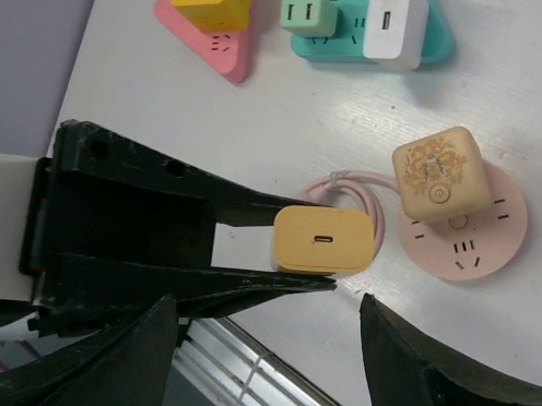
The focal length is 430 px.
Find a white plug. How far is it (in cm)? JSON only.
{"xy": [398, 14], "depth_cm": 31.6}
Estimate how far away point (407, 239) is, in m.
0.372
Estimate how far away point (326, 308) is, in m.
0.442
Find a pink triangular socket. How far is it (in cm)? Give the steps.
Pixel: (225, 51)
Opposite edges: (162, 24), (251, 54)
Size in the image = √((251 - 162)² + (54 - 24)²) = 94 px
True size ≈ 11.2 cm
Distance = focal length · true size / size in the image = 430 · 11.2 / 94 = 51.2 cm
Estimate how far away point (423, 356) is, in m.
0.090
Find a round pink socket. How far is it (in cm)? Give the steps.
Pixel: (463, 248)
Opposite edges: (415, 262), (523, 197)
Size in the image = √((523 - 415)² + (262 - 197)²) = 126 px
True size ≈ 9.6 cm
Distance = focal length · true size / size in the image = 430 · 9.6 / 126 = 32.8 cm
